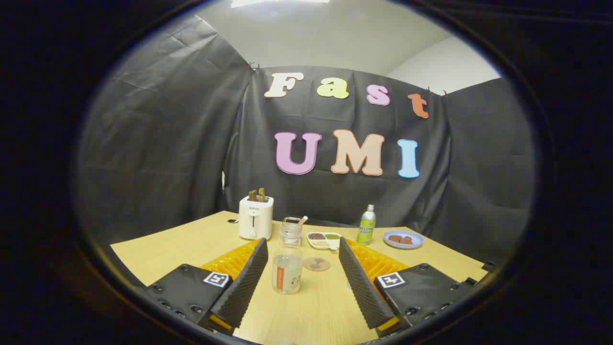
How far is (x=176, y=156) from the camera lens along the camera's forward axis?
56.5 centimetres

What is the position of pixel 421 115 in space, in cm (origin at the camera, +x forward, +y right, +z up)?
(92.2, 89.8, 58.8)

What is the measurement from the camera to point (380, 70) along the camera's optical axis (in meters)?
1.069

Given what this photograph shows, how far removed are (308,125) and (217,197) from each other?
786 mm

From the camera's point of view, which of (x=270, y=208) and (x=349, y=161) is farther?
(x=349, y=161)

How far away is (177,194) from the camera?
0.583 meters

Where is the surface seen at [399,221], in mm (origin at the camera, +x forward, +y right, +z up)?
(890, 597, -327)

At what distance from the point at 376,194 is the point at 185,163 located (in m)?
1.136

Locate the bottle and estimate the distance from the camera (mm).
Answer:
(288, 262), 236 mm

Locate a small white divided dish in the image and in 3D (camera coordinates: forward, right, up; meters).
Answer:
(324, 240), at (0.572, 0.056, -0.277)

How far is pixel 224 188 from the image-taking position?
910 millimetres

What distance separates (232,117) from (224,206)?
27.09 inches

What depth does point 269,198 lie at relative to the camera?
2.160 feet

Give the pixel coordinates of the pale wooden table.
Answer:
[158,251]

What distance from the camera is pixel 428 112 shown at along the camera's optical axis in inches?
36.08

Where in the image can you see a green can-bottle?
[367, 224]

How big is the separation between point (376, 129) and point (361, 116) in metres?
0.146

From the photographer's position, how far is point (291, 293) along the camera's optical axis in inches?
9.45

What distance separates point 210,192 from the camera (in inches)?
31.61

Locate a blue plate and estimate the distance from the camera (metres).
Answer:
(403, 240), 0.552 metres

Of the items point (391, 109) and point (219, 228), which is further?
point (391, 109)

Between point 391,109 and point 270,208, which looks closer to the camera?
point 270,208

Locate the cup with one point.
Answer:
[291, 223]
